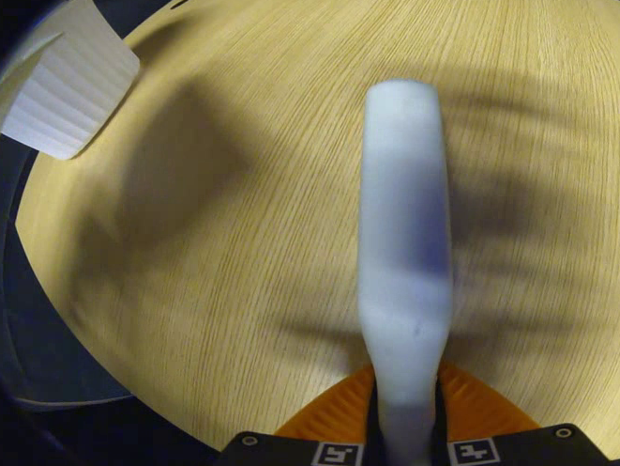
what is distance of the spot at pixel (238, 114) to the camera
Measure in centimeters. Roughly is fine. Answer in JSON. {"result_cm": 18}
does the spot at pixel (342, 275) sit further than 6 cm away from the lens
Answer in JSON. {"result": true}
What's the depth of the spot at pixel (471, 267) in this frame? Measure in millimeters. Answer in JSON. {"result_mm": 119}
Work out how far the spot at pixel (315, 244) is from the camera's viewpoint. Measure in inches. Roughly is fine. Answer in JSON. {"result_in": 6}
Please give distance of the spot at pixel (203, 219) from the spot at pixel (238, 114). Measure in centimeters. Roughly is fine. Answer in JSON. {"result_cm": 8}
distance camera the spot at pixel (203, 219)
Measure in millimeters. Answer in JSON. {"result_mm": 174}
